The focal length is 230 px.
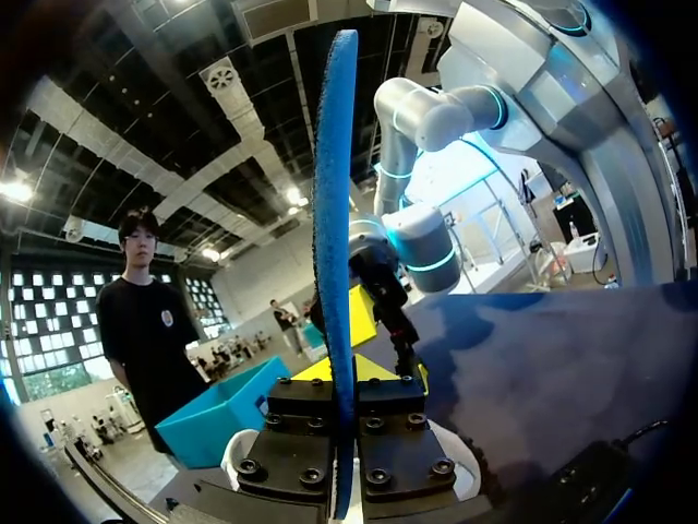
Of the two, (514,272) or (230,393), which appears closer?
(230,393)

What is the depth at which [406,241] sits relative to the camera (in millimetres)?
386

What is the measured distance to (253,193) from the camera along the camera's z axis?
22.998 ft

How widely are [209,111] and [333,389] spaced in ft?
19.83

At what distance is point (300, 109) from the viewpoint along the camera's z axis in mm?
5002

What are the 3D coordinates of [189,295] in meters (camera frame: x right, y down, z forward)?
(-5.967, 1.041, 7.219)

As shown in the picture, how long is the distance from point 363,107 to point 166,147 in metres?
5.49

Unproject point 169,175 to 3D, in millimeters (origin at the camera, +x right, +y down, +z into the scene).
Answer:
(-4386, -2287, 4109)

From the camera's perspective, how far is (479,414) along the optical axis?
0.21 meters

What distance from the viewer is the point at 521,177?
212.6cm

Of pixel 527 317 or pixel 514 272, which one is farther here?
pixel 514 272

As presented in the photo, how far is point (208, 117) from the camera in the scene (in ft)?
12.57

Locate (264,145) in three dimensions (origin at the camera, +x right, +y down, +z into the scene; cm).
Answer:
(-218.9, -323.5, 523.6)

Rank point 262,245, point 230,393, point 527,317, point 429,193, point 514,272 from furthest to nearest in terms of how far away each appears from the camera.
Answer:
point 262,245, point 514,272, point 429,193, point 230,393, point 527,317

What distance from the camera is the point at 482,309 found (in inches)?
19.63

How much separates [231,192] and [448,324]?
24.484 ft

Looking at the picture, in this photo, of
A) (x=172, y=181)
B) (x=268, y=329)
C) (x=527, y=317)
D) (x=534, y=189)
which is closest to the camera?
(x=527, y=317)

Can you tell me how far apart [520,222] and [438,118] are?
11.045ft

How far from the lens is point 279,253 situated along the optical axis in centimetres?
795.2

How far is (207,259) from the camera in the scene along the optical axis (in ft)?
25.56

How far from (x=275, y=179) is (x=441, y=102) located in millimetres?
7160

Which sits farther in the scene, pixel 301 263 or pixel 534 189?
pixel 301 263

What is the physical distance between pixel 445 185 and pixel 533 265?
51.20 inches
